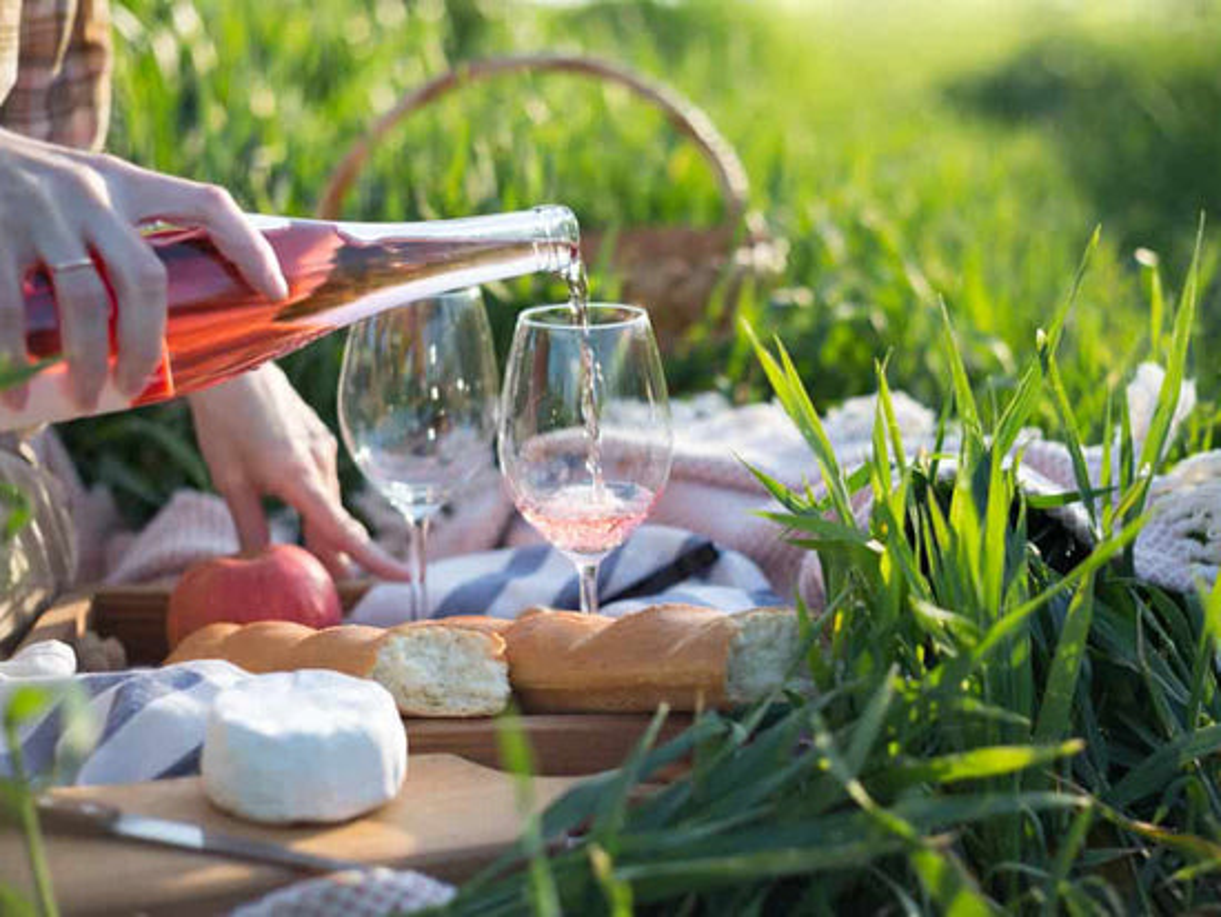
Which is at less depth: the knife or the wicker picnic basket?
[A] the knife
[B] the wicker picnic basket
A
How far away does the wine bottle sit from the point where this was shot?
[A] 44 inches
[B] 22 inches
A
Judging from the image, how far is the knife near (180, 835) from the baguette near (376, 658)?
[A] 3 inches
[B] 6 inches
B
